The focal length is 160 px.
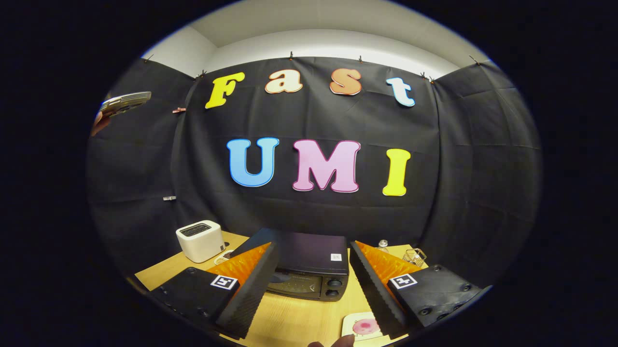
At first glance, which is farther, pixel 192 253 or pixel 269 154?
pixel 269 154

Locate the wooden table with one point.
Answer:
(295, 323)

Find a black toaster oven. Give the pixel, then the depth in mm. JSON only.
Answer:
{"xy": [309, 270], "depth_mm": 319}

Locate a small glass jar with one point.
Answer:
(383,245)

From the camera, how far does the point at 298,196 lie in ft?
2.793

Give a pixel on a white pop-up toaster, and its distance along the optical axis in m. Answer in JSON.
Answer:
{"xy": [199, 240], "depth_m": 0.451}

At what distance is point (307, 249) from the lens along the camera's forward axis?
417 millimetres

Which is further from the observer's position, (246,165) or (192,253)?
(246,165)

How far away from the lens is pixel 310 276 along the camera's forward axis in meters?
0.311

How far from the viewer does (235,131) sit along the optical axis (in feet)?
2.731

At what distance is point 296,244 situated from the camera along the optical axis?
448 mm

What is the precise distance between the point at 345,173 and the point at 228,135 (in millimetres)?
748

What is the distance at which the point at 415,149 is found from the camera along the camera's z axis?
2.597 ft

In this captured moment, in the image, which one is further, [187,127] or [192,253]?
[187,127]

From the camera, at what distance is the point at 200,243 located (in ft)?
1.486

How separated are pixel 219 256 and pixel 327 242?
49.0 cm

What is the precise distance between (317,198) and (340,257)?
1.611 feet

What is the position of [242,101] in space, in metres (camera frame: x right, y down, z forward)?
(-0.449, -0.564, 0.811)

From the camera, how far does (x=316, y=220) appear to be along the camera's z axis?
858 mm

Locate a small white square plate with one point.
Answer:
(351,322)

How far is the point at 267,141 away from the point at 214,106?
1.767ft

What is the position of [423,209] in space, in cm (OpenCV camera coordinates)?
(70.9, 22.3, 82.7)

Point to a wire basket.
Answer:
[415,257]
